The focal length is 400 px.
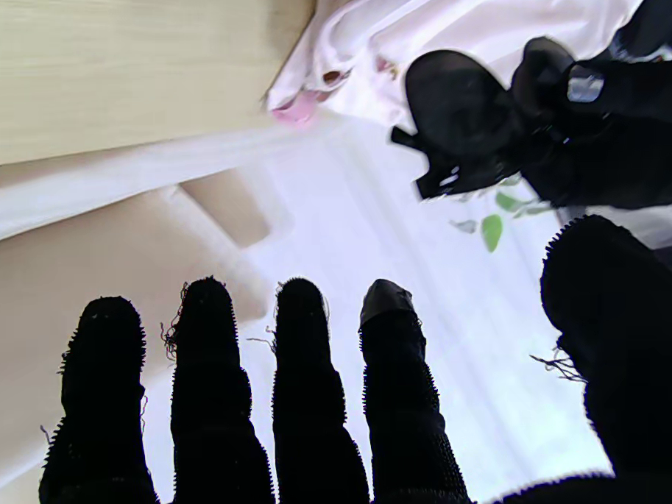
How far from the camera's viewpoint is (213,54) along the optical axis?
37.9 centimetres

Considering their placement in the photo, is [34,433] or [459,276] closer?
[34,433]

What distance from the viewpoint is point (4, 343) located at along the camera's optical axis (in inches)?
14.62

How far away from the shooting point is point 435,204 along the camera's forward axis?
0.897 m

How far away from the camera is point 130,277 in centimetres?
45.6

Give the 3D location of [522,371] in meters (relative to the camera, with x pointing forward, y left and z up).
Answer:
(0.898, -0.403, -0.259)

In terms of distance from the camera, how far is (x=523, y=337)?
95.1 centimetres

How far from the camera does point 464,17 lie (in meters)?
0.461

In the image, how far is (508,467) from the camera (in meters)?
0.757

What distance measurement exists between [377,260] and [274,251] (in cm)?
20.7

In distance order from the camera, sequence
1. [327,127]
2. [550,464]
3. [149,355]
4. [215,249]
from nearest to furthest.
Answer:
[149,355] → [215,249] → [327,127] → [550,464]

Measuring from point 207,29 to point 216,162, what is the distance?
256 mm

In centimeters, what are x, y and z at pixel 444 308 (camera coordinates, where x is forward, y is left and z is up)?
(78.9, -20.8, -10.9)

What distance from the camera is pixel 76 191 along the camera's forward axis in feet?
1.475

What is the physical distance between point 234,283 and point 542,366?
2.570 feet

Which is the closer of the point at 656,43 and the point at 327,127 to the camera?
the point at 327,127

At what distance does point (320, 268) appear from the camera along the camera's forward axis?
0.628 meters

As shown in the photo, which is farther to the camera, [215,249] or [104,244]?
[215,249]

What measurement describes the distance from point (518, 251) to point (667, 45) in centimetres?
120.5

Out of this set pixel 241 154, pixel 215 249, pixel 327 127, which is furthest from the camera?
pixel 327 127

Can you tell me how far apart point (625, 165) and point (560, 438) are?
2.984ft

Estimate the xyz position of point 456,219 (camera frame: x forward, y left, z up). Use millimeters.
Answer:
(935, -273, 74)

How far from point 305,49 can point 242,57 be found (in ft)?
0.248
